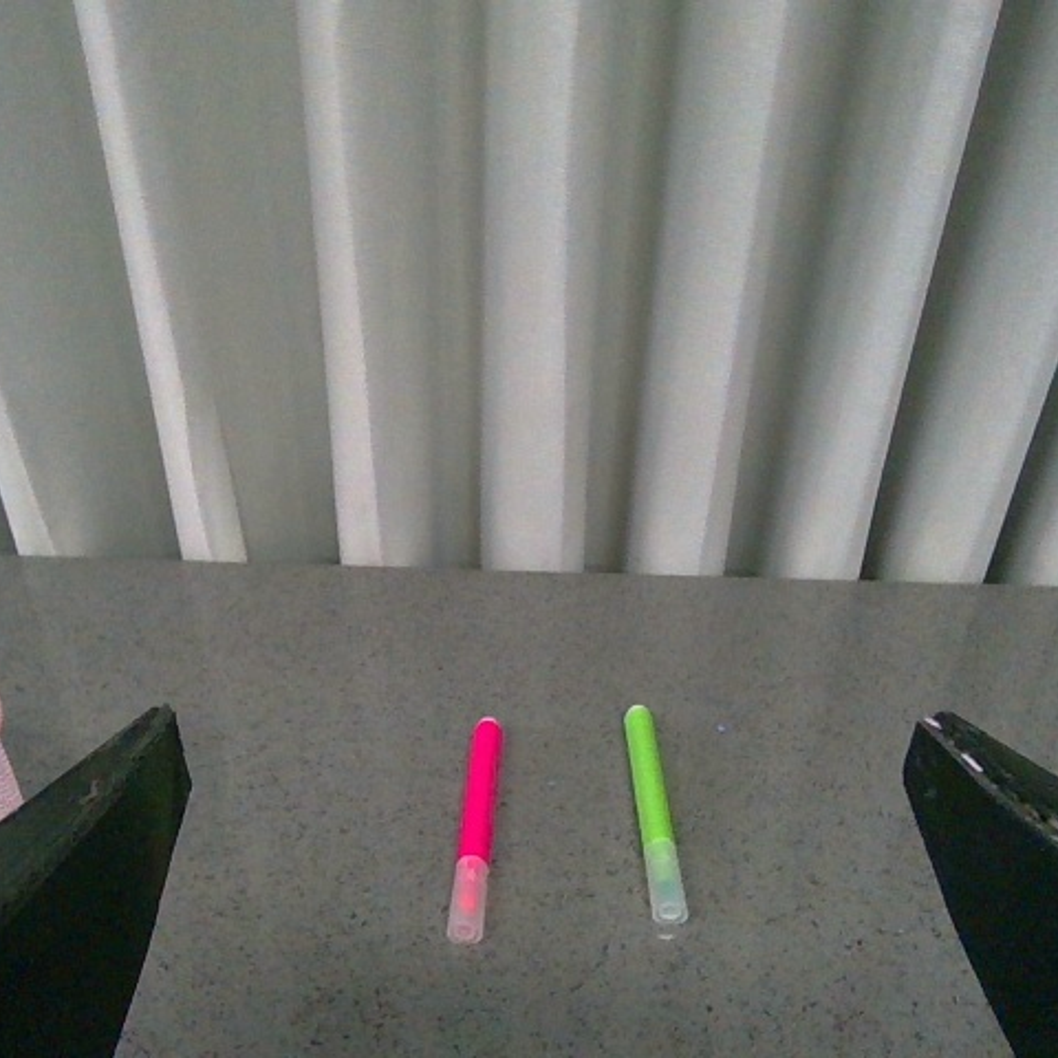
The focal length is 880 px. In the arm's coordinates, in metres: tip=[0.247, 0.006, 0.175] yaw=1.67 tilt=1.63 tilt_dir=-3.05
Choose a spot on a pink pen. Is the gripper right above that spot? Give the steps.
Pink pen: pixel (474, 823)
Spot straight below the gripper: below the picture
Gap right in the picture ≈ -0.007 m
Gap up in the picture ≈ 0.235 m
Picture right, in the arm's axes = (cos(yaw), sin(yaw)) = (cos(1.67), sin(1.67)) = (-0.099, 0.995)
Picture up, in the arm's axes = (-sin(yaw), cos(yaw)) = (-0.995, -0.099)
Move = gap right × picture right + gap up × picture up = -0.007 × (-0.099, 0.995) + 0.235 × (-0.995, -0.099) = (-0.233, -0.030) m
Target = tip + move = (0.247, 0.006) + (-0.233, -0.030) = (0.014, -0.024) m
Length of the move = √((-0.233)² + (-0.030)²) = 0.235 m
Lined up (within 0.02 m)? 0.235 ≥ 0.02, so no
